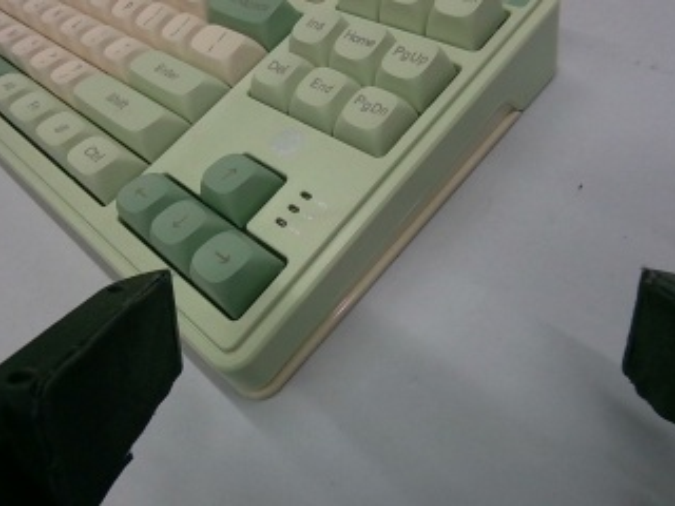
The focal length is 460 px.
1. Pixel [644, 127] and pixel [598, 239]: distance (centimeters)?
4.7 centimeters
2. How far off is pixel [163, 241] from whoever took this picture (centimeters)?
11.9 centimeters
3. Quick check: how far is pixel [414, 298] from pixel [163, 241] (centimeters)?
6.9 centimeters
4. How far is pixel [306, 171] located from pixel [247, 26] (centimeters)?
6.8 centimeters
